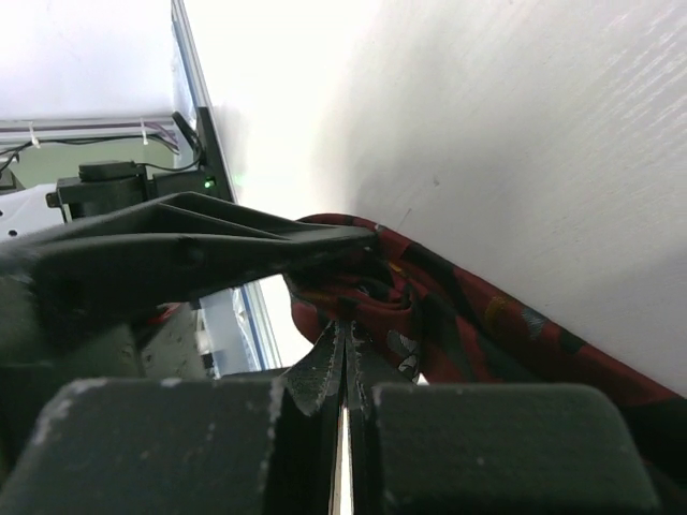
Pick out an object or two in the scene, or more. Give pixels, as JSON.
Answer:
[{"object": "maroon tie", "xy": [462, 322]}]

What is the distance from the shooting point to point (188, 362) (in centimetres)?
15.1

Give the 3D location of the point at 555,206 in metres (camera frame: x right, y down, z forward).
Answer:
(0.059, -0.017, 0.110)

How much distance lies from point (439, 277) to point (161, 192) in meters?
0.349

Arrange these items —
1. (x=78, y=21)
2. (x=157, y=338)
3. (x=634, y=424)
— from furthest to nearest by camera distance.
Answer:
(x=78, y=21) > (x=157, y=338) > (x=634, y=424)

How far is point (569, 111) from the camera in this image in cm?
10.0

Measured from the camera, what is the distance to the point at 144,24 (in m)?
0.522

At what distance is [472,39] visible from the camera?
4.84 inches

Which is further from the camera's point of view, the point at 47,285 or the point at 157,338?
the point at 157,338

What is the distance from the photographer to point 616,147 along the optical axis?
0.302ft

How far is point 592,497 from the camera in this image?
0.081ft

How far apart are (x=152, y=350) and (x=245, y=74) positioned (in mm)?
256

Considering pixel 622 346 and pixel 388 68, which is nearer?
pixel 622 346

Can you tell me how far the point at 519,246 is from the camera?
0.398ft

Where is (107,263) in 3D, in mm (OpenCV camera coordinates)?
(-60, 0, 97)

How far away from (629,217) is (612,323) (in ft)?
0.092

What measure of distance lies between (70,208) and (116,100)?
36.0cm

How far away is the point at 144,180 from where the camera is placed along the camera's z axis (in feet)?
1.261
